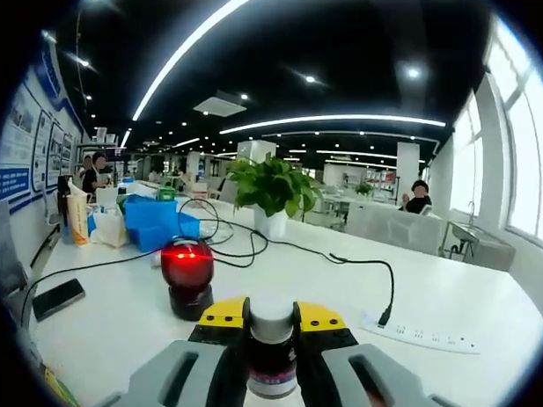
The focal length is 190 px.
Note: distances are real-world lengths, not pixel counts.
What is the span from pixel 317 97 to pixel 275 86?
2.759 ft

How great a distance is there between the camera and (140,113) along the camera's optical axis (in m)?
3.765

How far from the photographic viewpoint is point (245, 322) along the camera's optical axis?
0.078 m

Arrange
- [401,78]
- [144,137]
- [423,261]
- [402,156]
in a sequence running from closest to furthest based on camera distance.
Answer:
[423,261] → [401,78] → [402,156] → [144,137]

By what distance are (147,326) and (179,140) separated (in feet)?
20.022

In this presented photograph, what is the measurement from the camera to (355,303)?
1.067 feet

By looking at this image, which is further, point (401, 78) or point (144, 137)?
point (144, 137)

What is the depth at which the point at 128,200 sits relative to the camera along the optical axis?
0.439m

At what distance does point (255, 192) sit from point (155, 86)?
3.494 meters

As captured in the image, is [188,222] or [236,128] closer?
[188,222]

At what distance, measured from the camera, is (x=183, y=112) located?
409.7 centimetres

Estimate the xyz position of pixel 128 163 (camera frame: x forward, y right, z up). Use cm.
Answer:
(472.0, -476.5, 136.4)

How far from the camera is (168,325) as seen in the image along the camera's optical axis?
22.0 centimetres

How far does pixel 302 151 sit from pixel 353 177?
153.5 cm

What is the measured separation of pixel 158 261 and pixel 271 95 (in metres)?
3.761

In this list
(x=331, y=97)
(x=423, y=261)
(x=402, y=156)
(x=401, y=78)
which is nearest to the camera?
(x=423, y=261)

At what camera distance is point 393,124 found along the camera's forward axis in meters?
3.406

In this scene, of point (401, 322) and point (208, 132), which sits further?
point (208, 132)

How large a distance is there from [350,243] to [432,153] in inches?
213.16

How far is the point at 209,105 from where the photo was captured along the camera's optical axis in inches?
140.01

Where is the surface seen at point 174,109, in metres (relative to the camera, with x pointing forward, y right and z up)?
(3.911, -2.521, 2.465)

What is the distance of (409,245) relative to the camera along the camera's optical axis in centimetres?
72.0

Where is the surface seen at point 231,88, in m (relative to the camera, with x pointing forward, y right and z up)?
(3.130, -0.817, 2.301)
